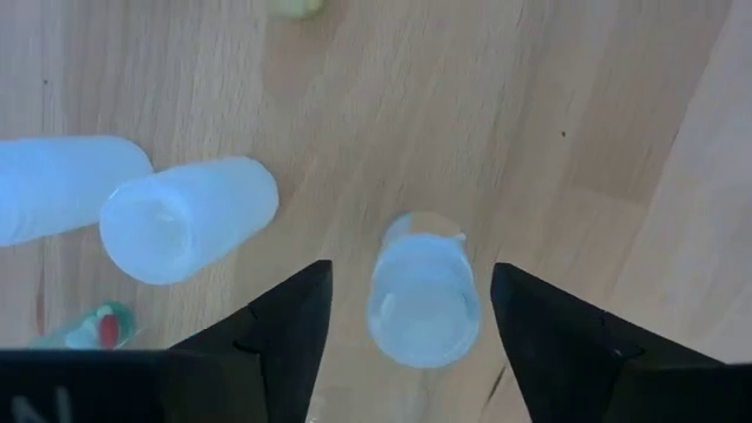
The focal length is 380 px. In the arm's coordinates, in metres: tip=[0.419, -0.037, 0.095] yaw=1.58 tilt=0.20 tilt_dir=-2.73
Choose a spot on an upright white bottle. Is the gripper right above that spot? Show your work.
Upright white bottle: pixel (423, 299)
Spot straight below the gripper: (414, 280)
Error right in the image ≈ 0.002 m
Error up in the image ≈ -0.003 m
Image right, in the arm's axes = (cos(yaw), sin(yaw)) = (cos(1.58), sin(1.58)) = (-0.009, 1.000)
Image up, in the arm's axes = (-sin(yaw), cos(yaw)) = (-1.000, -0.009)
Move = error right * image right + error up * image up = 0.002 * (-0.009, 1.000) + (-0.003) * (-1.000, -0.009) = (0.003, 0.002) m
Goal = tip + move = (0.419, -0.037) + (0.003, 0.002) = (0.422, -0.035) m
Length of the move = sqrt(0.003^2 + 0.002^2) = 0.004 m
Lined up (within 0.02 m)? 0.004 < 0.02, so yes
